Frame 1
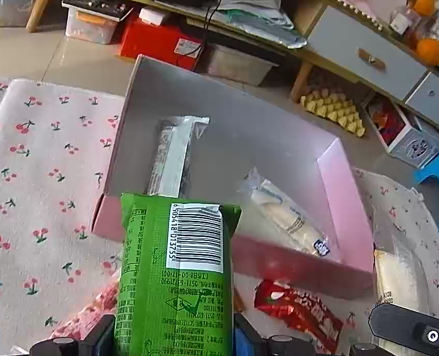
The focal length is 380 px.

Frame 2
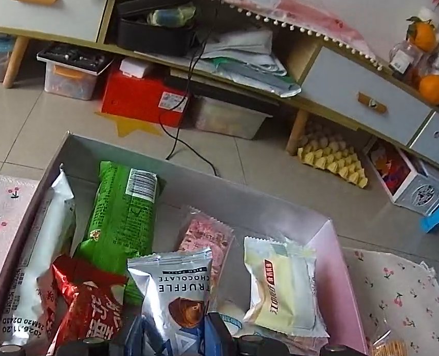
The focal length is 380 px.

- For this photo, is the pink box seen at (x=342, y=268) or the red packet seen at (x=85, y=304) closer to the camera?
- the red packet
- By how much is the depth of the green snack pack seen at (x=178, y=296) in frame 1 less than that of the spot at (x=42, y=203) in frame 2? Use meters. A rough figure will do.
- 0.10 meters
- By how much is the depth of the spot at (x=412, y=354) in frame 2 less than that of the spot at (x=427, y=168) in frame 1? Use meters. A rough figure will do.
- 1.05 meters
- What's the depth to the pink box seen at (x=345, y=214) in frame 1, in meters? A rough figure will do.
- 0.39 meters
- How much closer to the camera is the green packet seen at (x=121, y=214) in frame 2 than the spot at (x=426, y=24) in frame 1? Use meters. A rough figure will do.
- 0.93 meters
